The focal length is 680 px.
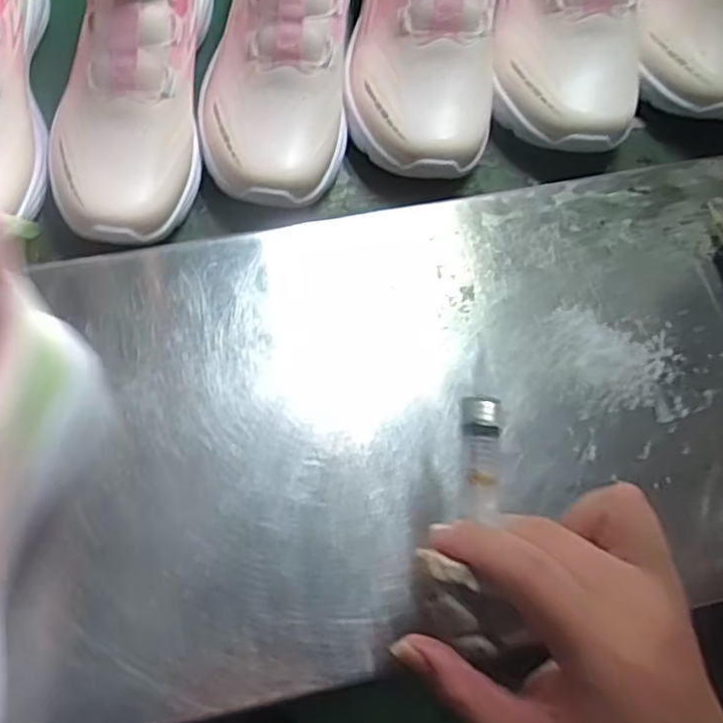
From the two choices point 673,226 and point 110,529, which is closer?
point 110,529

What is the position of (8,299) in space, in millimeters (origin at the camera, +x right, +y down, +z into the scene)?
(-138, -24, 244)

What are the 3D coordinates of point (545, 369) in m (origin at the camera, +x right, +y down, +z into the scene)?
(0.092, 0.003, 0.390)

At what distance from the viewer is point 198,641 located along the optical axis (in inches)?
12.20

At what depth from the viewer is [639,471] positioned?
1.253ft

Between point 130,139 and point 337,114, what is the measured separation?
129 mm

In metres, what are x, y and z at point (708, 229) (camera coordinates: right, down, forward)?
(0.190, -0.077, 0.433)

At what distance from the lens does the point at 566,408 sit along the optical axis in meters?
0.39

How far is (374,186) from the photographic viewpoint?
1.471ft

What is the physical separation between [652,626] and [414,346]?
16.6cm

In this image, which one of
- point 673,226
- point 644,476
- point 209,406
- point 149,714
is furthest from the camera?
point 673,226

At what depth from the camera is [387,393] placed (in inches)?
14.58

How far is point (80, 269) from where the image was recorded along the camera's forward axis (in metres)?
0.35

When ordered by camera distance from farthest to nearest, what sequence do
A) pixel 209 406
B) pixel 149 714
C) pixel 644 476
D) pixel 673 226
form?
pixel 673 226, pixel 644 476, pixel 209 406, pixel 149 714

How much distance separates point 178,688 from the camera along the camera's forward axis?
301 mm

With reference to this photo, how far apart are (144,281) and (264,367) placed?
82 millimetres

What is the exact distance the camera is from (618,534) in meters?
0.29

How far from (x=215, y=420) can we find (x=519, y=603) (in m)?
0.16

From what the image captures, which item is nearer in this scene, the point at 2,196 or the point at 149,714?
the point at 149,714

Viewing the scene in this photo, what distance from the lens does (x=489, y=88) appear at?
437mm

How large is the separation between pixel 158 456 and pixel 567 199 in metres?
0.28

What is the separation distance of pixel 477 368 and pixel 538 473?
2.36 inches
